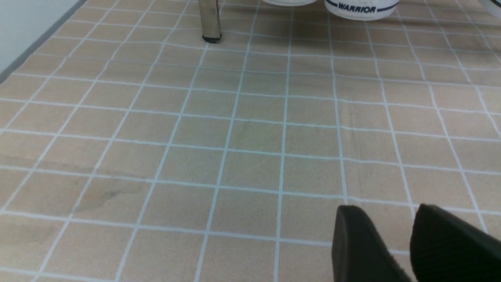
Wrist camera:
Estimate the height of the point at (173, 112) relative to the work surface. About 0.0 cm
